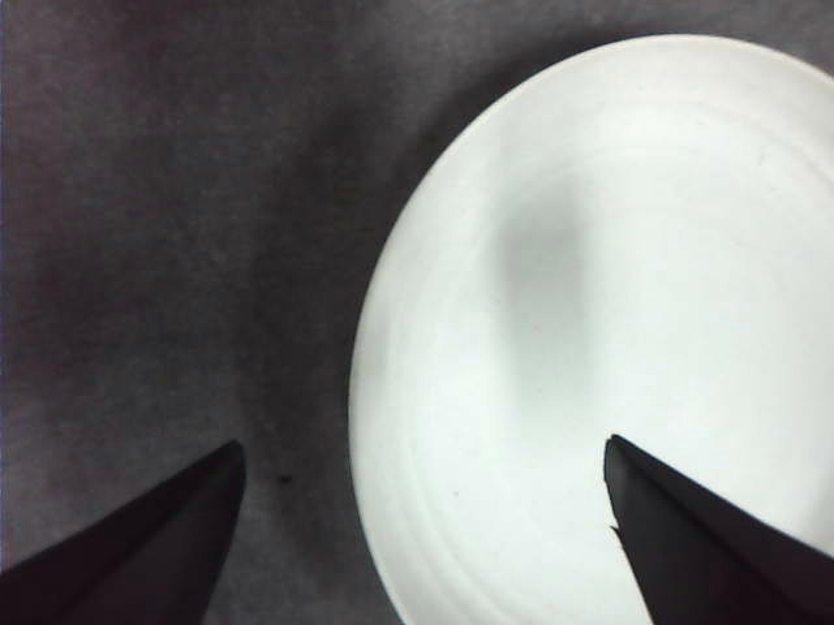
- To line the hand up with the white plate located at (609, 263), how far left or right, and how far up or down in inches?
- 2.2 inches right / 0.8 inches up
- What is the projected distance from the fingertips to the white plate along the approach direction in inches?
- 2.9 inches
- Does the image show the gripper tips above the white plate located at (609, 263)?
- no
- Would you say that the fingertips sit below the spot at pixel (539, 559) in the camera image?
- no
